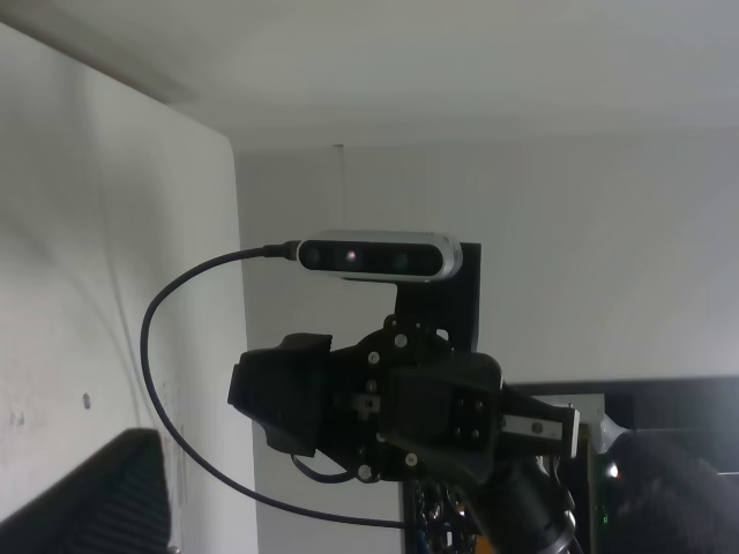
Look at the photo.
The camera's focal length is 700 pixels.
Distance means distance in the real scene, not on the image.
From the point at x=296, y=427 to the point at x=631, y=223 it is 77 cm.
From the look of it, the point at x=631, y=223 is 95 cm from the camera.
In this photo, of the point at x=333, y=418 and the point at x=426, y=218, the one closer to the camera is the point at x=333, y=418.
In the real scene, the point at x=200, y=292 and the point at x=426, y=218 are separated by 38 cm, point to point.
From the viewpoint of this photo, the point at x=296, y=427 is 30 cm away.
The distance between the lens and the point at x=38, y=479 is 37 cm.
The point at x=200, y=292 sits 68 cm from the camera.
From the look of it, the point at x=588, y=207 is 95 cm from the camera.
